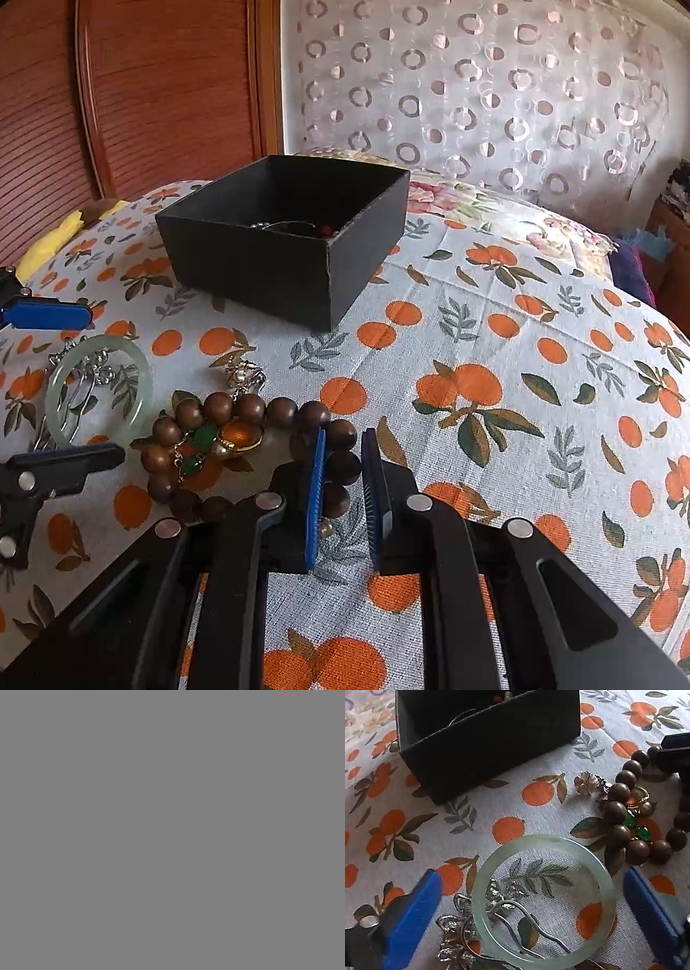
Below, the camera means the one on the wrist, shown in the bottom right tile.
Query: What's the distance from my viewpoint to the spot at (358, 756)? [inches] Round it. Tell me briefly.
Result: The z-distance from the camera to the spot at (358, 756) is 10 inches.
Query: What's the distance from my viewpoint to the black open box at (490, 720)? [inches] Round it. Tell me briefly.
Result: The z-distance from the camera to the black open box at (490, 720) is 5 inches.
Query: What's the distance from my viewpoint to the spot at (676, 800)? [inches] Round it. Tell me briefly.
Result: The z-distance from the camera to the spot at (676, 800) is 5 inches.
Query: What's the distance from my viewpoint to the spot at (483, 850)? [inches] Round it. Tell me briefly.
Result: The z-distance from the camera to the spot at (483, 850) is 6 inches.
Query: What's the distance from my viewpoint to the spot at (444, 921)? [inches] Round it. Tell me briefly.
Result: The z-distance from the camera to the spot at (444, 921) is 5 inches.
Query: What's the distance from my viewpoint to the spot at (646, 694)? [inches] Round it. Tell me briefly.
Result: The z-distance from the camera to the spot at (646, 694) is 8 inches.
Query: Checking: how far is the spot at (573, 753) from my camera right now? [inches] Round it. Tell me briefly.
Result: Relative to the camera, the spot at (573, 753) sits at a depth of 7 inches.
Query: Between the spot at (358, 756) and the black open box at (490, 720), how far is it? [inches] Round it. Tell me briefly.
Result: The black open box at (490, 720) and the spot at (358, 756) are 9 inches apart.
